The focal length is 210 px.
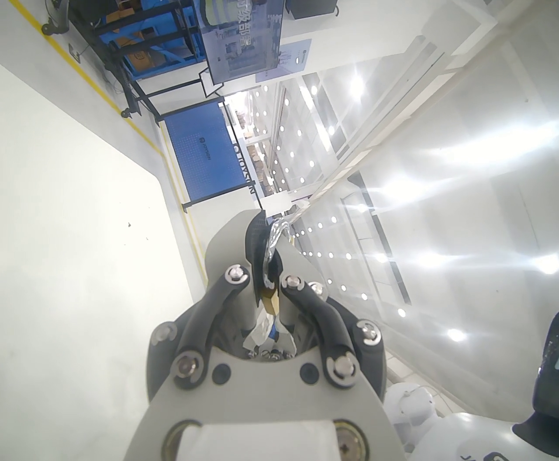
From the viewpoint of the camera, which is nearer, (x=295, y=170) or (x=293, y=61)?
(x=293, y=61)

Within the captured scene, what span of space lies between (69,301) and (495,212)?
15.326ft

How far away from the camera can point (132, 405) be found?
1.000 feet

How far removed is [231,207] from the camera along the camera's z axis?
10.484ft

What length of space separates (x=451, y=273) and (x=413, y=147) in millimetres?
2477

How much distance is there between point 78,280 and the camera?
285mm

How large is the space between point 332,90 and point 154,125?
354.8 cm

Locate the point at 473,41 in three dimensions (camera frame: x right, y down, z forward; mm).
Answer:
(2593, -2422, 2313)

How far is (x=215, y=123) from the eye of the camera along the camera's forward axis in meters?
3.320

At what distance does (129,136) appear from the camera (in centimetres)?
215.1

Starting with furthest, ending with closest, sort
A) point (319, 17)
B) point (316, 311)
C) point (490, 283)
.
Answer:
point (490, 283), point (319, 17), point (316, 311)

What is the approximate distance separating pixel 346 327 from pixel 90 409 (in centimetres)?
35.0

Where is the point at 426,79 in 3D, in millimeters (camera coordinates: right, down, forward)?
(2345, -2276, 2959)

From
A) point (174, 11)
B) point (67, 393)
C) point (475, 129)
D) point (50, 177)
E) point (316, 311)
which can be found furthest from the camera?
point (475, 129)

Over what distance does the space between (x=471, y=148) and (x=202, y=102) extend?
4.296 metres

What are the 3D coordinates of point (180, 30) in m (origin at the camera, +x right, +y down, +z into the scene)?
(-0.838, -1.830, 1.798)

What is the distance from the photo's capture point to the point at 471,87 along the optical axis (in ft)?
9.245

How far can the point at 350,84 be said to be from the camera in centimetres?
404.5

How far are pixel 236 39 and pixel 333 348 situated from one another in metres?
2.781

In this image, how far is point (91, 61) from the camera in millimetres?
1767

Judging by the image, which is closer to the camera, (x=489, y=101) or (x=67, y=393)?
(x=67, y=393)

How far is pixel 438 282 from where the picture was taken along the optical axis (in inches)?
158.47

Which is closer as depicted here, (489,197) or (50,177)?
(50,177)
